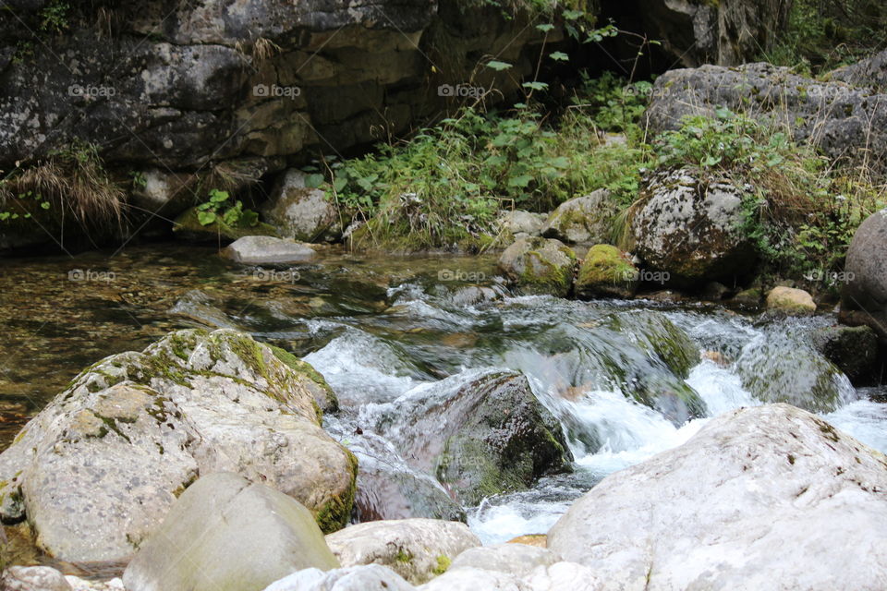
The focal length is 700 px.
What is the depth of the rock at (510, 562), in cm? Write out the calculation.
Edges: (459, 554), (557, 561)
Physical size ≈ 30.6 cm
Size in pixels = sqrt((557 - 459)^2 + (561 - 554)^2) = 98 px
Distance = focal length * physical size / size in pixels = 700 * 30.6 / 98 = 218.6 cm
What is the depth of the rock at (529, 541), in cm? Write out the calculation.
Edges: (507, 541), (546, 546)
Physical size ≈ 16.9 cm
Size in pixels = sqrt((546 - 507)^2 + (546 - 541)^2) = 39 px
Distance = focal length * physical size / size in pixels = 700 * 16.9 / 39 = 303.3 cm
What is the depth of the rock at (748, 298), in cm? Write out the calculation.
Edges: (731, 298), (762, 298)
Physical size ≈ 31.4 cm
Size in pixels = 762 - 731 = 31 px
Distance = focal length * physical size / size in pixels = 700 * 31.4 / 31 = 709.0 cm
